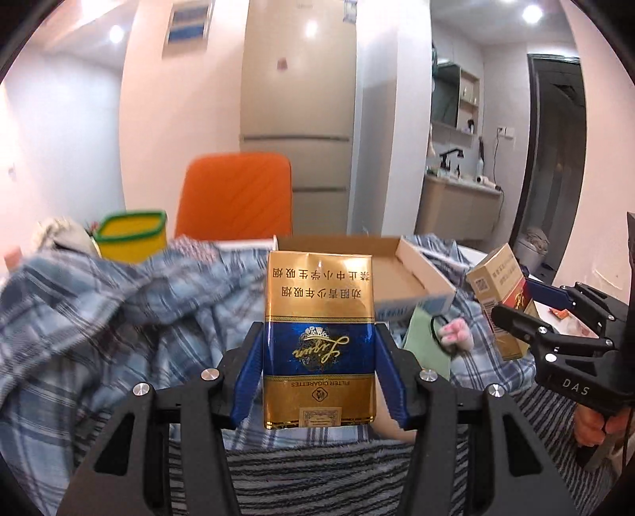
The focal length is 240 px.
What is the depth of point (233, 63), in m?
1.06
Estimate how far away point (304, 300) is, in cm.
11.2
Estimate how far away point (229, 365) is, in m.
0.08
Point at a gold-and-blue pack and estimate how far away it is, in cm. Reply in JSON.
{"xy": [318, 366], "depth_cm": 10.4}
